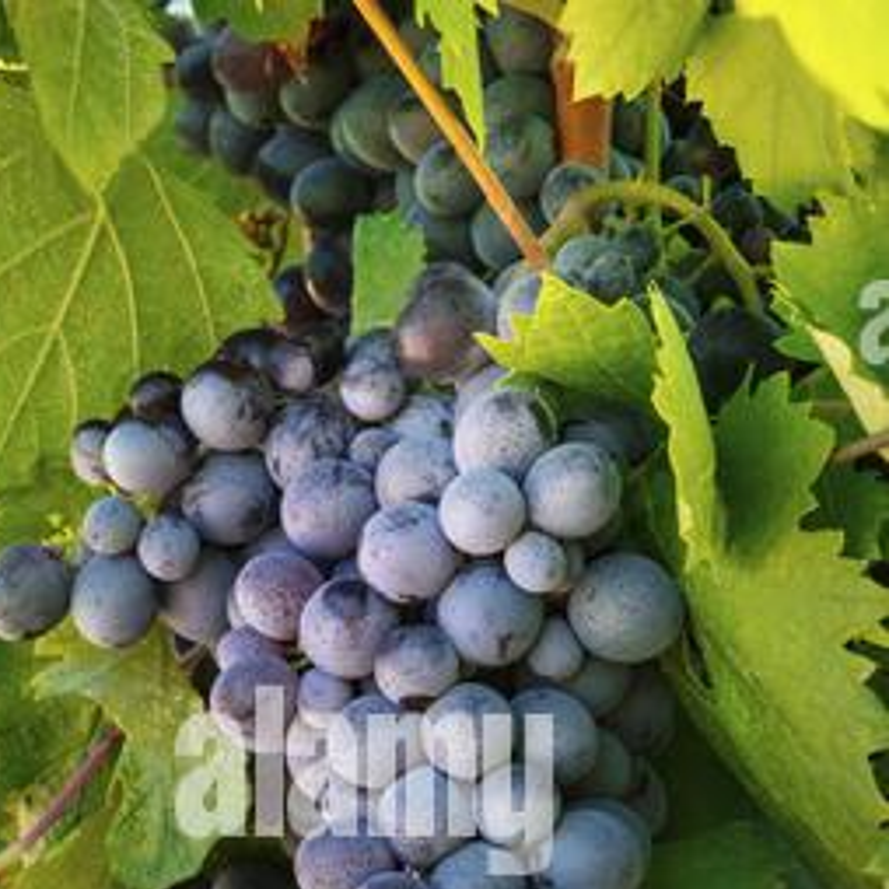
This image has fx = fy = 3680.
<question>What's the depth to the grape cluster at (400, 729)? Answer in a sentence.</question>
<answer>It's 575 millimeters away.</answer>
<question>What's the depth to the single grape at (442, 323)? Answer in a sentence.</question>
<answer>It's 593 millimeters away.</answer>
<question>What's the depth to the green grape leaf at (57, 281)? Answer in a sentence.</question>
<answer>It's 677 millimeters away.</answer>
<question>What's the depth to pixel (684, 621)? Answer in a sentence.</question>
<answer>It's 582 millimeters away.</answer>
